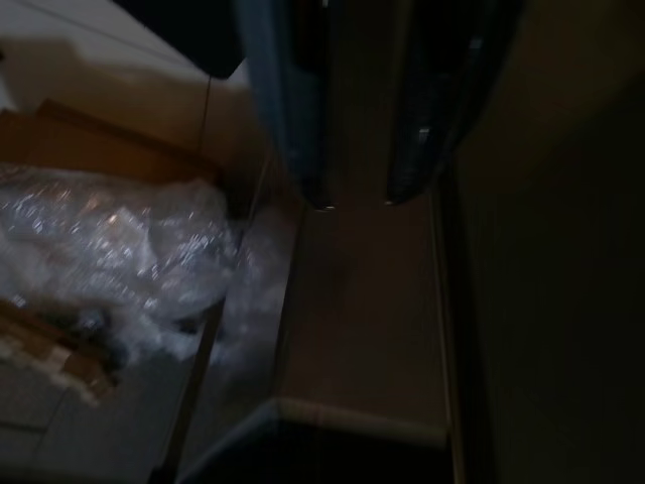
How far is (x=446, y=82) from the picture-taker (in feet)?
0.216

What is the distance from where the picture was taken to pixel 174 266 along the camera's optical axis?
817mm

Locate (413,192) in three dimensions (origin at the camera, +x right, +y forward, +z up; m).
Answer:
(0.021, 0.092, 0.013)

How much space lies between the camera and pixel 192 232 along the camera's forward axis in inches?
31.48

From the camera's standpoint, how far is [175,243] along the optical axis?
79.9cm

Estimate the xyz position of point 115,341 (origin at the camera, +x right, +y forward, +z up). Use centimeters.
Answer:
(-46.8, 89.8, -20.8)

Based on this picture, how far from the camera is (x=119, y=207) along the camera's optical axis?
784 millimetres

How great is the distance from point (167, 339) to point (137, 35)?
2.249 feet

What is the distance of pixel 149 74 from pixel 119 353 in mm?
649

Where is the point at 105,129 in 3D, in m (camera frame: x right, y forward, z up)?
(-0.522, 0.954, 0.289)

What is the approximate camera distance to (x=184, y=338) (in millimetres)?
960

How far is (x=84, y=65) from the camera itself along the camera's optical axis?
0.918 metres

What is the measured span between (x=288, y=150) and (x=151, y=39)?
38.39 inches

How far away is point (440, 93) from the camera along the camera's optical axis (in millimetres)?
67

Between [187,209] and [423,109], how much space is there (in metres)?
0.782

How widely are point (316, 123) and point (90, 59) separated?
1.073 m

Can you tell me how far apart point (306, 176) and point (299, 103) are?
0.070 feet

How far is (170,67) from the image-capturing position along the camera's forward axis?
2.925 feet
